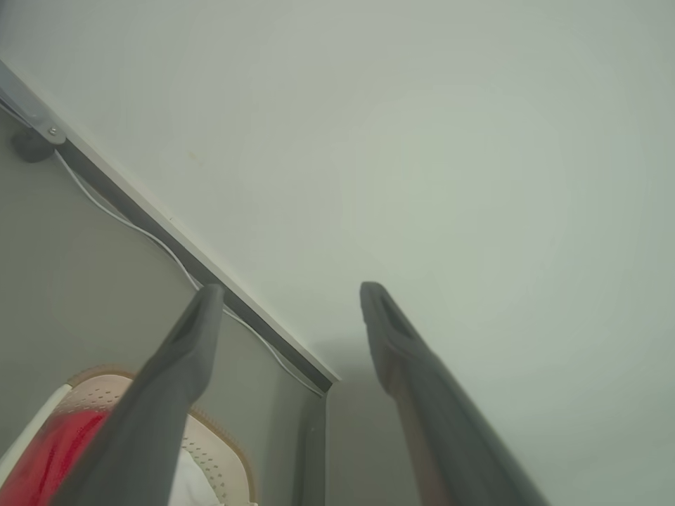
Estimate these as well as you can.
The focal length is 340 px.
Quick check: how far is the surface at 202,175 from the surface at 394,90? -> Approximately 14.7 inches.
For this image, determine the depth of the surface at 376,244. -> Approximately 28.4 inches.
At what distance from the camera does the surface at 249,147 appear? -> Approximately 24.2 inches.
How far apart, point to point, are the surface at 376,244 and the surface at 115,83? -> Approximately 22.0 inches.
Does the gap between the lens and the surface at 202,175 exceed 10 inches? True or false? -> True.
Check whether the distance from the camera to the surface at 208,132 exceeds 10 inches. True or false? -> True.
Give me the depth of the surface at 394,90. -> Approximately 22.3 inches.
